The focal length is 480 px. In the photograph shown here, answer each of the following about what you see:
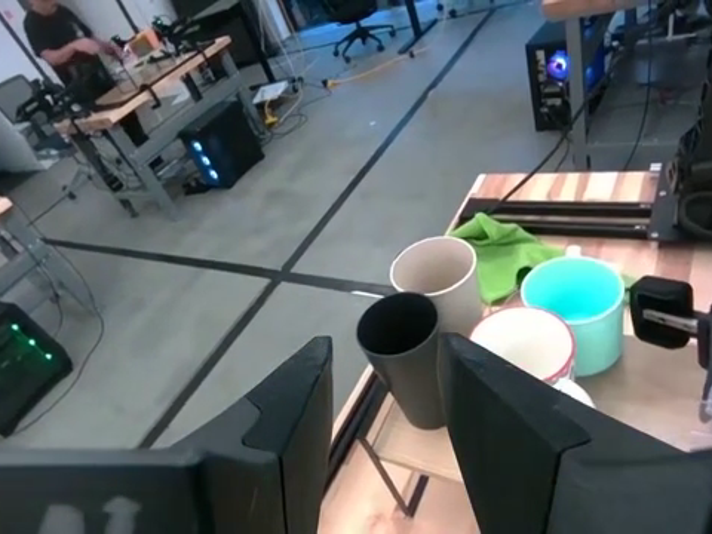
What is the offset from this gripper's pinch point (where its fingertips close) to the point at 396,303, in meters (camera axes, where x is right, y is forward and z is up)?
(0.032, 0.345, -0.014)

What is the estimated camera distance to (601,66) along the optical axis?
2.55m

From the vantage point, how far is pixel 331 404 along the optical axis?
0.10 m

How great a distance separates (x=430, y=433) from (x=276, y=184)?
123.13 inches

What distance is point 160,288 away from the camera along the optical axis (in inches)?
112.76

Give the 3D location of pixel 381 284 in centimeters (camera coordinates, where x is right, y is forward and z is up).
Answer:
(11.7, 222.4, -7.9)

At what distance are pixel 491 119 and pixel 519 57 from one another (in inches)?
37.66

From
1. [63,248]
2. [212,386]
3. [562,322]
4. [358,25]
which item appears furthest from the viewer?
[358,25]

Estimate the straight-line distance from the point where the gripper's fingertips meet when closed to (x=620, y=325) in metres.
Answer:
0.39

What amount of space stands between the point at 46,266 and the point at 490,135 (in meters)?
2.75

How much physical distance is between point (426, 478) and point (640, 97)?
8.222 ft

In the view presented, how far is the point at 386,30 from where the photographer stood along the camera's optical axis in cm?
526.5

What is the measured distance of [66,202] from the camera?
4.83 meters

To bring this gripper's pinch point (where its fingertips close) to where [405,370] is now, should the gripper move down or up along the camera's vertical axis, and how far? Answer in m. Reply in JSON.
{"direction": "down", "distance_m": 0.068}

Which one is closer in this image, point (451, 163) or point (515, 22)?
point (451, 163)

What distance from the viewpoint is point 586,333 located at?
421 millimetres

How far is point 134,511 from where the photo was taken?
3.6 cm

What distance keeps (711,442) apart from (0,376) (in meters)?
2.77

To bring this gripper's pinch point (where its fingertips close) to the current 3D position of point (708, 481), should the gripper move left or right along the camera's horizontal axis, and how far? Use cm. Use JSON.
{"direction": "right", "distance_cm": 2.1}

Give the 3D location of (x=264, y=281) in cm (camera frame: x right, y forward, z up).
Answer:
(-49.1, 256.2, -7.6)

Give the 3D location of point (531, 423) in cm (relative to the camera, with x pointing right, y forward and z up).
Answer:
(2.4, 6.5, -2.1)

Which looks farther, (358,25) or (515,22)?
(358,25)

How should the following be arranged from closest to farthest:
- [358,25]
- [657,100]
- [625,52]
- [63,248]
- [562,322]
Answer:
[562,322], [657,100], [625,52], [63,248], [358,25]

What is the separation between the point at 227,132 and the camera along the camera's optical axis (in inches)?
142.13

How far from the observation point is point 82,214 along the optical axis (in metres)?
4.35

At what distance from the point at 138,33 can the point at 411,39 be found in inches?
103.96

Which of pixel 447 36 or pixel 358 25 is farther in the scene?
pixel 358 25
